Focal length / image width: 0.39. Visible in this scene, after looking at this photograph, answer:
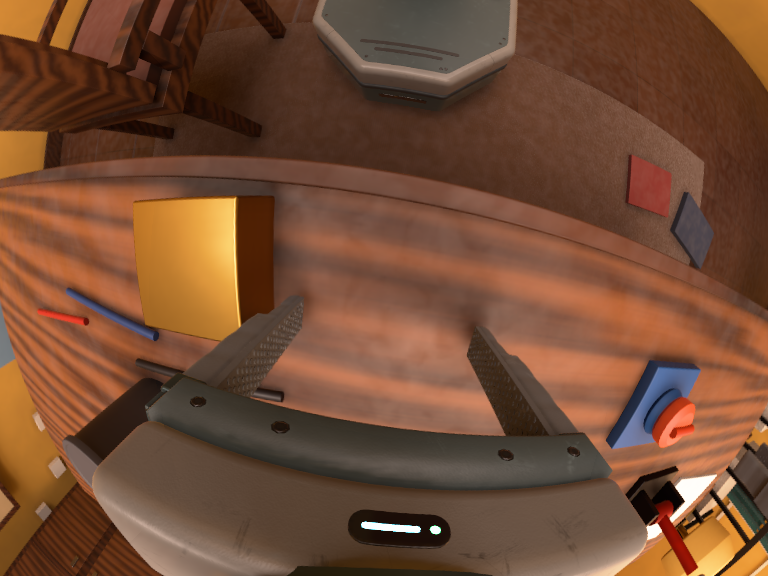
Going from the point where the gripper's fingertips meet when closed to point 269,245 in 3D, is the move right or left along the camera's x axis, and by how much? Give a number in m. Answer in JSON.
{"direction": "left", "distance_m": 0.082}

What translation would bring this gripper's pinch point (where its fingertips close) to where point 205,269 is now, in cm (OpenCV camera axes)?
(-10.8, -3.9, -5.2)

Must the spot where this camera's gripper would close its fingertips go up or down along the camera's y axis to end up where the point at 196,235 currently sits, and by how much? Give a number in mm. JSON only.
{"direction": "up", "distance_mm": 58}

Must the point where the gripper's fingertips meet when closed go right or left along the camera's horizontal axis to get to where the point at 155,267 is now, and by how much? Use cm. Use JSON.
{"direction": "left", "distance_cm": 15.2}

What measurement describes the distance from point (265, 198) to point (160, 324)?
116 millimetres

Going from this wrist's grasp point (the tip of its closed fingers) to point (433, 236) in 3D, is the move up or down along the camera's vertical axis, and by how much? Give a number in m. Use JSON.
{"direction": "up", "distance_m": 0.063}

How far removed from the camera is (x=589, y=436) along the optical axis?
0.248 m

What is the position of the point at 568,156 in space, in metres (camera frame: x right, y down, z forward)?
(0.654, -0.466, 0.849)

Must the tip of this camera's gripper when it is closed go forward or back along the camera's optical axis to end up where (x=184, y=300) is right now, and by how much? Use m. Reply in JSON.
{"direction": "back", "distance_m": 0.046}

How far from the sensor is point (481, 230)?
0.641ft

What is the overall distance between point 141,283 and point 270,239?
0.331 ft

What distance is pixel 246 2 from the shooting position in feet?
1.688

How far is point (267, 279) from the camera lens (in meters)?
0.198

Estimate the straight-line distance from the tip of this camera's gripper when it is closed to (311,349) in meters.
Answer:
0.066

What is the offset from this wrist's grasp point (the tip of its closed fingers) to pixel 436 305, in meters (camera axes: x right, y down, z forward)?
(0.035, -0.015, 0.005)

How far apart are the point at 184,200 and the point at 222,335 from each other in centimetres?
8.6

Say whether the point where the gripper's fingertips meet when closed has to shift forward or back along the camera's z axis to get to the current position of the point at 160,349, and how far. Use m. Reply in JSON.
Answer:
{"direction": "forward", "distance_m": 0.032}

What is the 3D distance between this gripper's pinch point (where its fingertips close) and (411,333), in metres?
0.022

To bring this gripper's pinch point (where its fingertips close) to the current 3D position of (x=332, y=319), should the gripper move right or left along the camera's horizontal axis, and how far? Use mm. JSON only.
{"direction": "left", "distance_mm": 41}

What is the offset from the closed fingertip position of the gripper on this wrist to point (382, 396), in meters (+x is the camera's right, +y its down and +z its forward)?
(-0.004, 0.062, 0.030)
